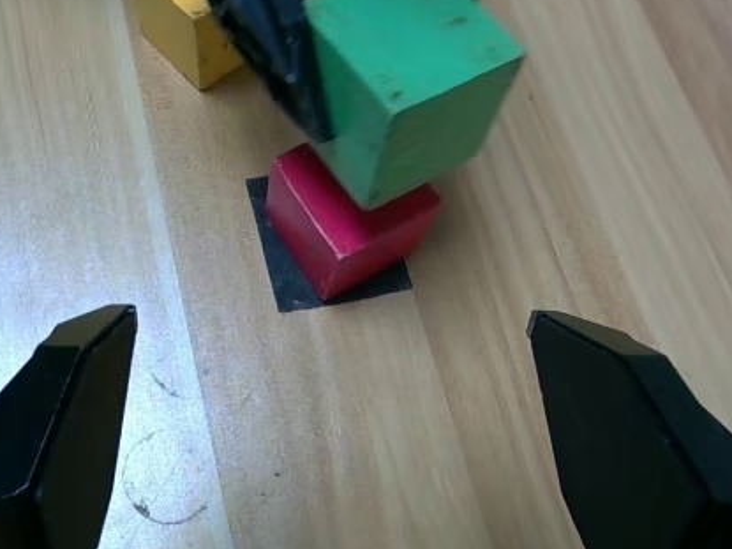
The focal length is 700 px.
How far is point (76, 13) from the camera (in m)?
0.276
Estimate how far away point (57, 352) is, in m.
0.100
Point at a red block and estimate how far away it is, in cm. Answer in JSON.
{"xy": [341, 244], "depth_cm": 20.5}
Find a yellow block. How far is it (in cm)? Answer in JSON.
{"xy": [180, 25], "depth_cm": 24.2}
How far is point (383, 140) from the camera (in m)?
0.163
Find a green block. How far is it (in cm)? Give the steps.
Pixel: (418, 67)
Endpoints: (330, 109), (499, 25)
Size in the image = sqrt((499 - 330)^2 + (109 - 25)^2) = 189 px
Physical size: about 4.6 cm
Distance = focal length * physical size / size in the image = 700 * 4.6 / 189 = 17.0 cm
